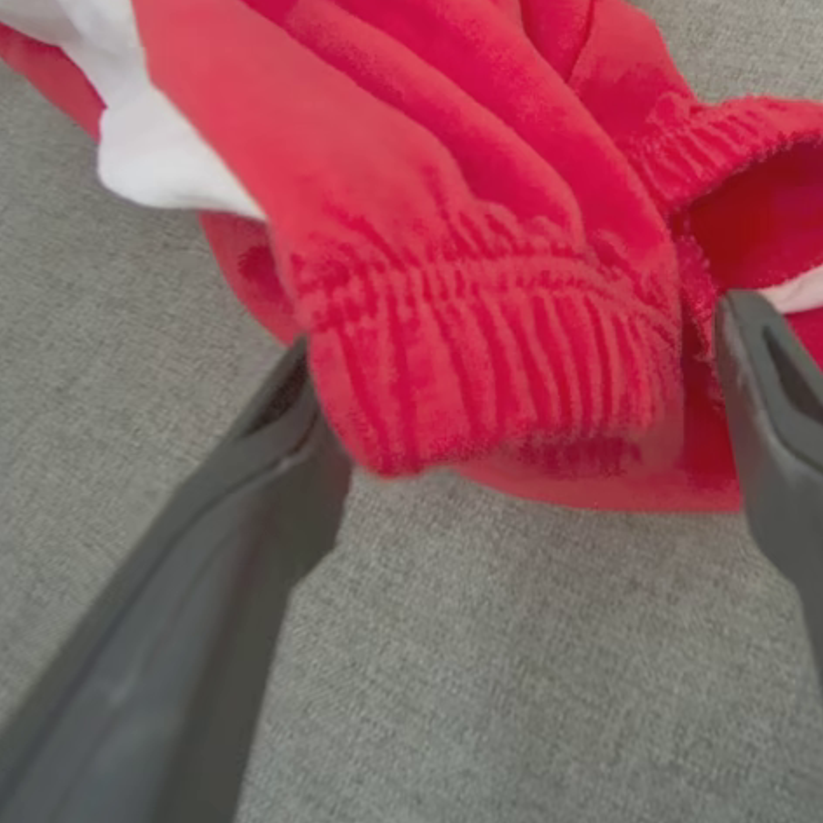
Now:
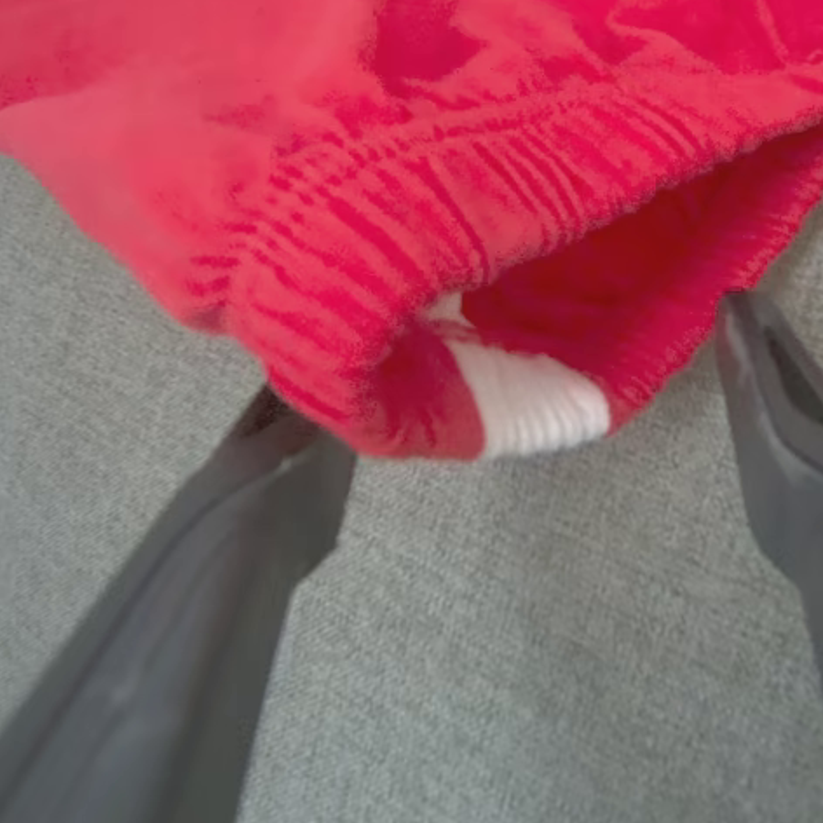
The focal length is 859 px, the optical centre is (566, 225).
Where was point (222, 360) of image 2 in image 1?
hidden
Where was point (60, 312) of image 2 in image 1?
[13, 592]
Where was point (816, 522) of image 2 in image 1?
on the gripper
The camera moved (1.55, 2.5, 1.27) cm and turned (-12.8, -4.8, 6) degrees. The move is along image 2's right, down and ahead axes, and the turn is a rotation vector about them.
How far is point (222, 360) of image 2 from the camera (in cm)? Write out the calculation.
Same point in image 1: hidden, so can't triangulate
Depth by eye ~ 15.1 cm
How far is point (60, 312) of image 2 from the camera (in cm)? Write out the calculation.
Same point in image 1: (13, 592)
Lens distortion: too large to triangulate
Depth by eye ~ 17.3 cm
